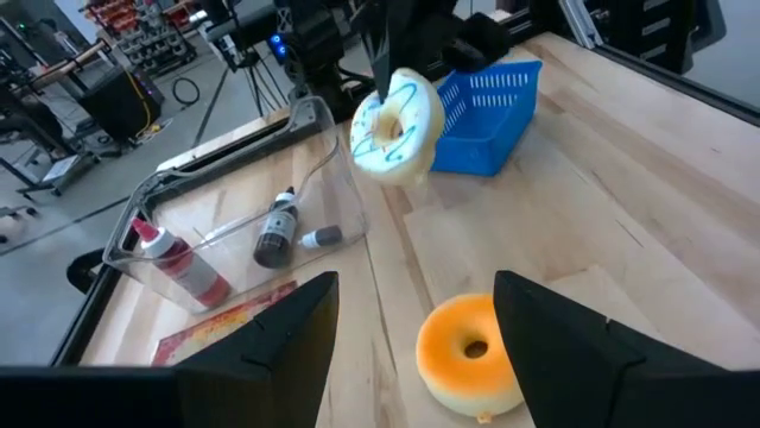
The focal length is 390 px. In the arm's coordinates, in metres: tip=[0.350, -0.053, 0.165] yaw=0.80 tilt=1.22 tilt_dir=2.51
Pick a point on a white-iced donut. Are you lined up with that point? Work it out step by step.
White-iced donut: pixel (397, 125)
Going straight down, the gripper lands: below the picture
Gap right in the picture ≈ -0.018 m
Gap up in the picture ≈ 0.188 m
Picture right, in the arm's axes = (cos(yaw), sin(yaw)) = (cos(0.80), sin(0.80)) = (0.697, 0.717)
Picture up, in the arm's axes = (-sin(yaw), cos(yaw)) = (-0.717, 0.697)
Move = gap right × picture right + gap up × picture up = -0.018 × (0.697, 0.717) + 0.188 × (-0.717, 0.697) = (-0.147, 0.118) m
Target = tip + move = (0.350, -0.053) + (-0.147, 0.118) = (0.203, 0.065) m
Distance to move = √((-0.147)² + 0.118²) = 0.189 m
Lined up (within 0.02 m)? 0.189 ≥ 0.02, so no
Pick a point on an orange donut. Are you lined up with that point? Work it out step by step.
Orange donut: pixel (472, 354)
Going straight down, the gripper lands: below the picture
Gap right in the picture ≈ -0.008 m
Gap up in the picture ≈ 0.064 m
Picture right, in the arm's axes = (cos(yaw), sin(yaw)) = (cos(0.80), sin(0.80)) = (0.697, 0.717)
Picture up, in the arm's axes = (-sin(yaw), cos(yaw)) = (-0.717, 0.697)
Move = gap right × picture right + gap up × picture up = -0.008 × (0.697, 0.717) + 0.064 × (-0.717, 0.697) = (-0.051, 0.039) m
Target = tip + move = (0.350, -0.053) + (-0.051, 0.039) = (0.299, -0.014) m
Distance to move = √((-0.051)² + 0.039²) = 0.064 m
Lined up (within 0.02 m)? 0.064 ≥ 0.02, so no
